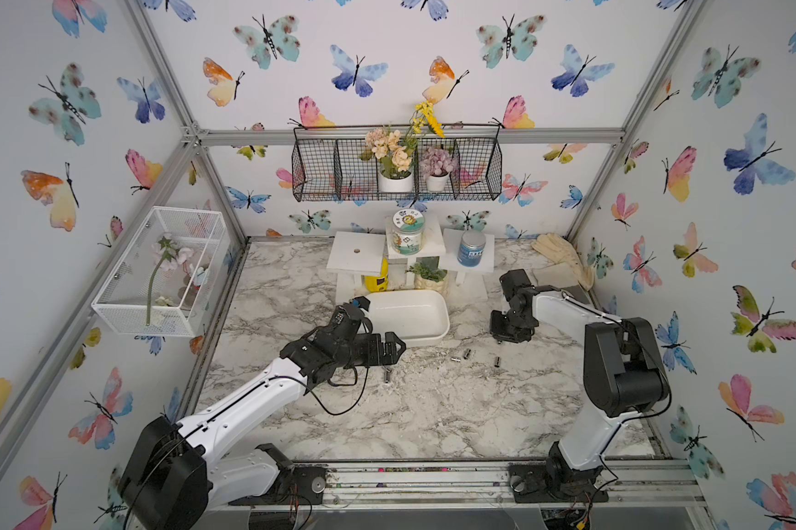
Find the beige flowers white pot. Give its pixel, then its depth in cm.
(395, 173), 94.3 cm
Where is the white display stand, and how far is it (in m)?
(360, 262), 0.964 m
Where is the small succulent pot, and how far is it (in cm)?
(426, 278), 99.6 cm
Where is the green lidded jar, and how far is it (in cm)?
(407, 224), 83.0 cm
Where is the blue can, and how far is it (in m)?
(472, 243), 0.899 m
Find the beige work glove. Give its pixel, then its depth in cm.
(555, 246), 120.5 cm
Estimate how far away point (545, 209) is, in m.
1.175
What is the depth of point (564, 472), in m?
0.657
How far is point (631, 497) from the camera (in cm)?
74.4
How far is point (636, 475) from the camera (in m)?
0.775
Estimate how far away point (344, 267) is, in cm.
94.6
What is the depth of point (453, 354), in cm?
96.0
